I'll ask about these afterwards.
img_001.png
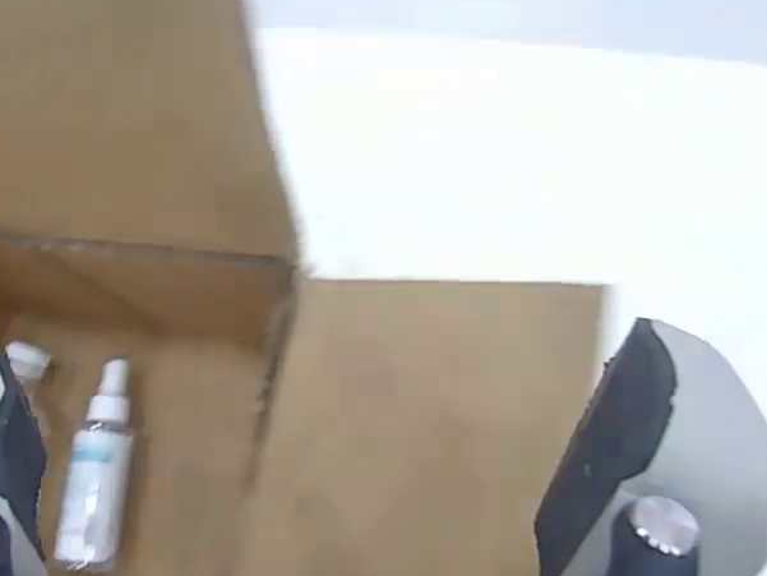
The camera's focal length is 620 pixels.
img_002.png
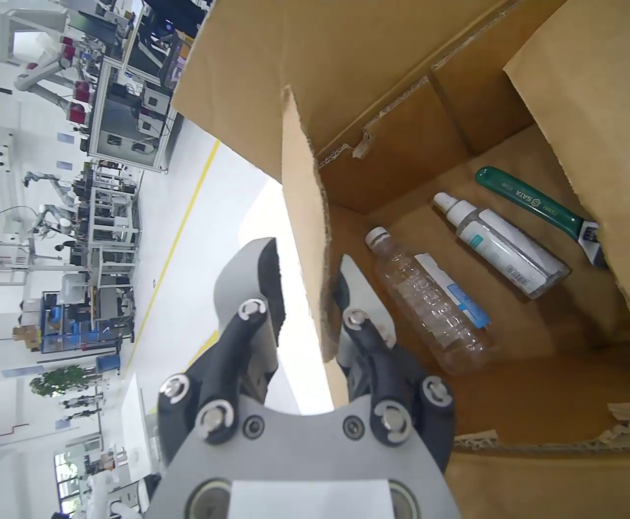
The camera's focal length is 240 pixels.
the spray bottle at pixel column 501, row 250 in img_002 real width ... 1.5 inches
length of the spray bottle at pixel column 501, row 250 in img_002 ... 5.6 inches
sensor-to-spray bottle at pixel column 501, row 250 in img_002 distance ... 8.3 inches
